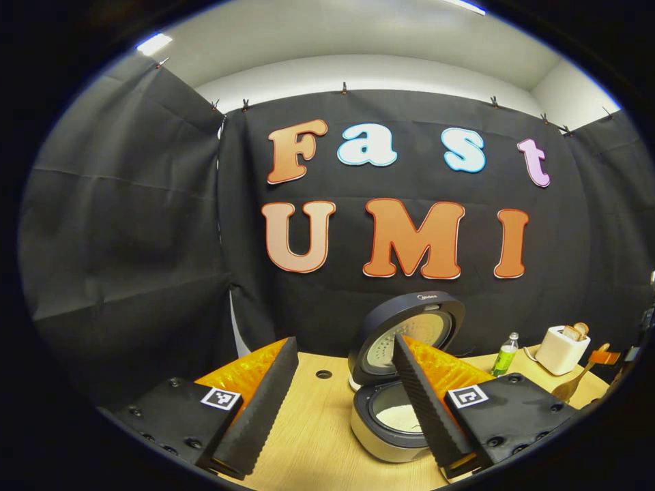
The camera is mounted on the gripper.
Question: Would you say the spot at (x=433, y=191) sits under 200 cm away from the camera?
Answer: Yes.

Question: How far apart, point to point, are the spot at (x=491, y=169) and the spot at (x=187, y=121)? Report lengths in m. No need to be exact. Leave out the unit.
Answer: 1.35

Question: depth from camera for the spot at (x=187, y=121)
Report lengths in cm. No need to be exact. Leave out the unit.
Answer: 69

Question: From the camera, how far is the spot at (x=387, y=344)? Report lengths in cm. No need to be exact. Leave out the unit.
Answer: 34

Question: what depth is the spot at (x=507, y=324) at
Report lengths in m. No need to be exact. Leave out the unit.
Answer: 0.63

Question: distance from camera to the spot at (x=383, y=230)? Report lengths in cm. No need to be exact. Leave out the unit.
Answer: 77

